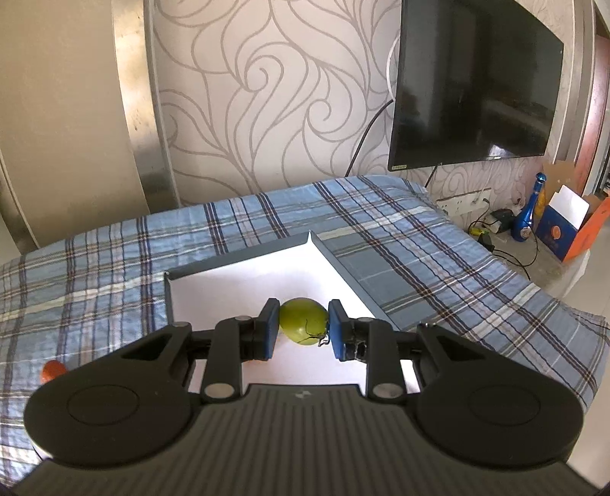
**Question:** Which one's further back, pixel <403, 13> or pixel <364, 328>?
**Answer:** pixel <403, 13>

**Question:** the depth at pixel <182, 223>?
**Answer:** 0.387 metres

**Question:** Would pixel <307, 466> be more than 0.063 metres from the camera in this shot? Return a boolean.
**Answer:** false

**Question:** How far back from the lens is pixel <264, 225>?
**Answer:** 0.406 metres

